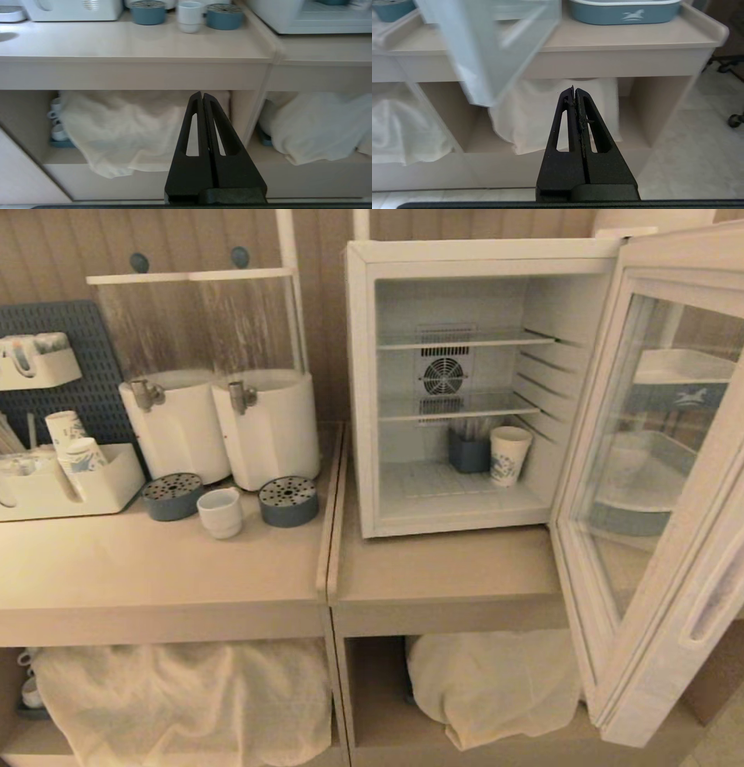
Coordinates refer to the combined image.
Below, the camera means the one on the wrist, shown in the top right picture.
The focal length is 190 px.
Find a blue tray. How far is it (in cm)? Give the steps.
Pixel: (624, 12)
Edge pixels: (570, 12), (677, 12)
Apparent size = 677 - 570 = 107 px
Physical size ≈ 31.0 cm
Distance from the camera = focal length · physical size / apparent size = 190 · 31.0 / 107 = 55.0 cm
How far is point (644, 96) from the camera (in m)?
0.856
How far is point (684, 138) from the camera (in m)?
1.306
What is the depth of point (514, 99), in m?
0.713
